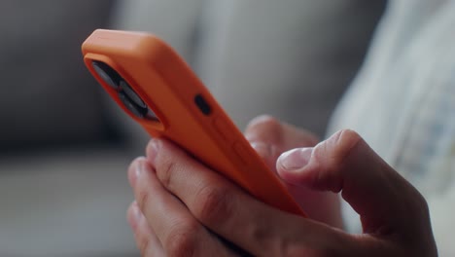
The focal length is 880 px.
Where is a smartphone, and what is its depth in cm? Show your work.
Location: (179, 109)
Opposite edges: (93, 33), (303, 214)
Size in pixels = sqrt((303 - 93)^2 + (214 - 33)^2) = 277 px
Real size: about 11.6 cm
Depth = focal length * real size / size in pixels = 880 * 11.6 / 277 = 36.9 cm
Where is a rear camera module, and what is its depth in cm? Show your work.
Location: (123, 91)
Opposite edges: (93, 60), (156, 121)
Size in pixels = sqrt((156 - 93)^2 + (121 - 60)^2) = 88 px
Real size: about 3.9 cm
Depth = focal length * real size / size in pixels = 880 * 3.9 / 88 = 39.0 cm
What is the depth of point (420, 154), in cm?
53.5
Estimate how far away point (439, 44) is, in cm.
54.7
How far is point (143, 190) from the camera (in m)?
0.45
